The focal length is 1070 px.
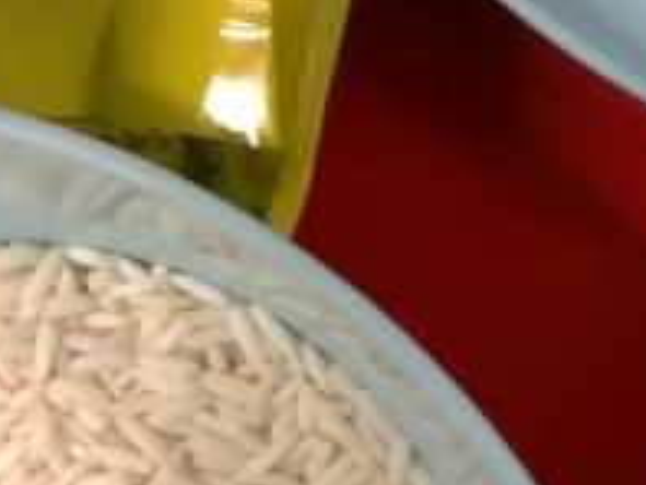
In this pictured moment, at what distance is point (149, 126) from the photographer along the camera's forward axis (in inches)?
3.65

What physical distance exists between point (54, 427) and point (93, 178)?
1.38 inches

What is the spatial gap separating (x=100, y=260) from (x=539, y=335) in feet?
0.151

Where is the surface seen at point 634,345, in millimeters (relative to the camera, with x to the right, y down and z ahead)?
(35, 12, 116)

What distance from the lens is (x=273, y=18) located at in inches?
3.50

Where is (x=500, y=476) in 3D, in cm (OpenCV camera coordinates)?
(1.3, 1.7, 7.6)

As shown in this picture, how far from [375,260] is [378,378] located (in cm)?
2.6

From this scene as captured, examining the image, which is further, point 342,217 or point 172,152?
point 342,217

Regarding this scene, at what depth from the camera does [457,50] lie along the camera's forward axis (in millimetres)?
118

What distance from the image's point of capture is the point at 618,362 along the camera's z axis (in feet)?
0.383

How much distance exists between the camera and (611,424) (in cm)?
11.7

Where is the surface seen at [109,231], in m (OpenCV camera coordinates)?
(-0.018, -0.001, 0.100)

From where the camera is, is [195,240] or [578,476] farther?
[578,476]

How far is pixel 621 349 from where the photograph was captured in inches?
4.59

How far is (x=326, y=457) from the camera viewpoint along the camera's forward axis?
0.342 ft

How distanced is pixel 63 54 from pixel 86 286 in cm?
2.3

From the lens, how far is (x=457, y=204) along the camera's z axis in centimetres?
11.9

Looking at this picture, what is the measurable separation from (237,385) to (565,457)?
0.038 m

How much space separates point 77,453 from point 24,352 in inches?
0.41

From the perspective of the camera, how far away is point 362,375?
100 millimetres
